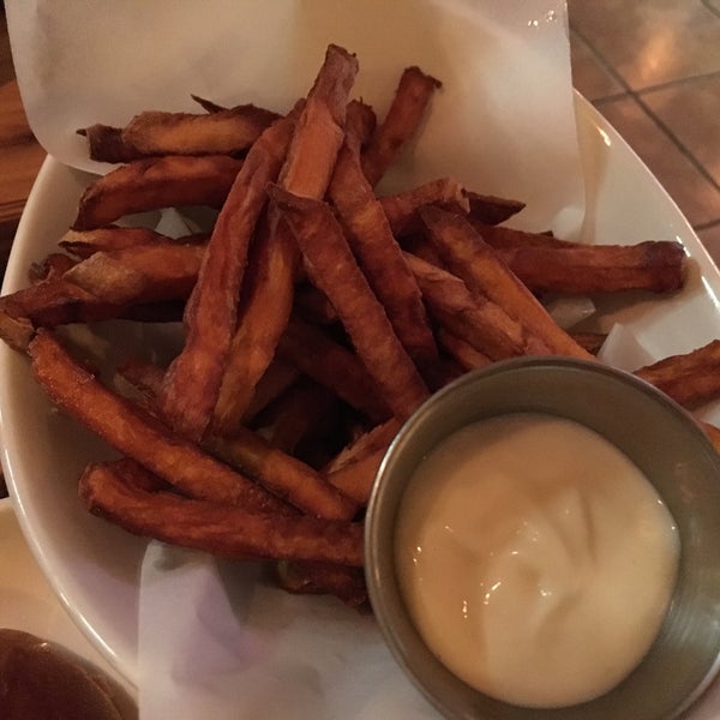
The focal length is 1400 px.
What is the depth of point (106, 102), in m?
0.308
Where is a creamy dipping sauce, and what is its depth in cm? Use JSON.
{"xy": [534, 559], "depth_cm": 25.9}
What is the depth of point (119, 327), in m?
0.303
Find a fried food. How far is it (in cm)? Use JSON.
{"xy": [280, 239], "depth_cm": 26.6}
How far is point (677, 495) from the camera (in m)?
0.267
